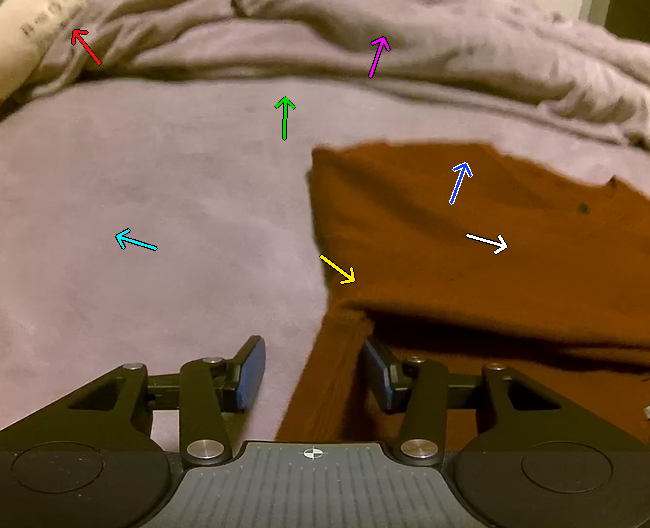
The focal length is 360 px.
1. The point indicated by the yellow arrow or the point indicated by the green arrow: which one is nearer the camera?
point indicated by the yellow arrow
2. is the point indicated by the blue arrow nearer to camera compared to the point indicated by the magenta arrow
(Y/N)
Y
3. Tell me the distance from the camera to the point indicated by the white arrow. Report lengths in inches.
7.8
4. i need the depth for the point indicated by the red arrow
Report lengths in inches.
15.9
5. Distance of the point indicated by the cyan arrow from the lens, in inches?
9.0
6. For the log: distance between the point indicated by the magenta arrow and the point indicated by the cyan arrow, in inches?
15.4
